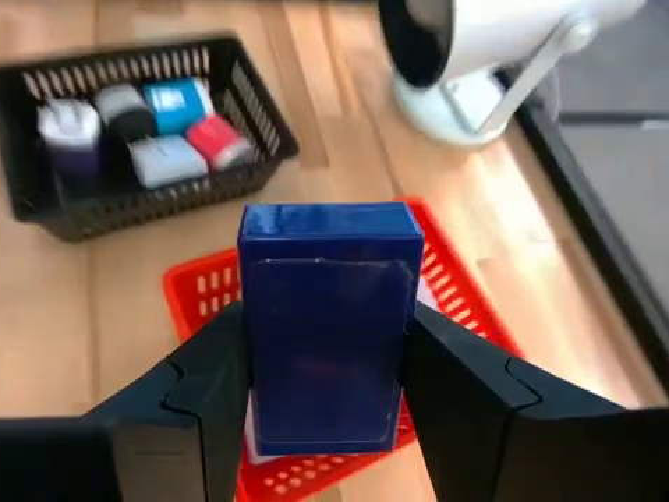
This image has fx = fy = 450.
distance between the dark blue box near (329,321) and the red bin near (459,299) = 7.1 in.
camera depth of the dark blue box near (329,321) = 3.6 in.
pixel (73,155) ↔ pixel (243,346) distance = 9.2 in.
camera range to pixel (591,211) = 14.4 in.
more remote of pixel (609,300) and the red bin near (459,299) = Pixel (609,300).
